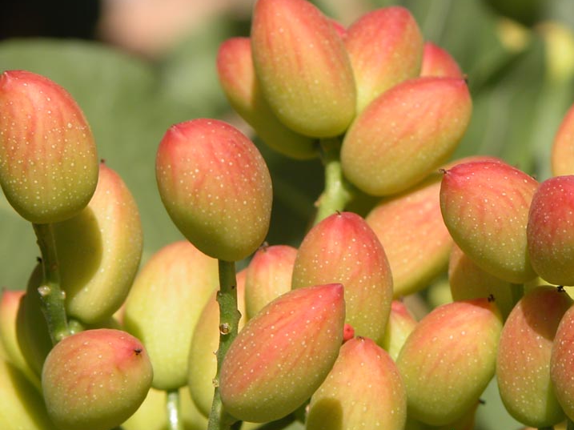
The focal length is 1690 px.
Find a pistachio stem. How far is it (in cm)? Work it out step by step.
Pixel: (50, 284)
Opposite edges: (43, 224), (58, 341)
Size in pixels = √((58 − 43)² + (341 − 224)²) = 118 px
Physical size ≈ 1.7 cm
Distance from the camera = focal length × physical size ÷ size in pixels = 1690 × 1.7 ÷ 118 = 24.3 cm
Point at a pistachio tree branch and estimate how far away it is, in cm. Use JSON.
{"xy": [217, 414], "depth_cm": 22.7}
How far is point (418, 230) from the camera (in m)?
0.258
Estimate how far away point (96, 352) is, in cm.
22.8
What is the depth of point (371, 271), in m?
0.236
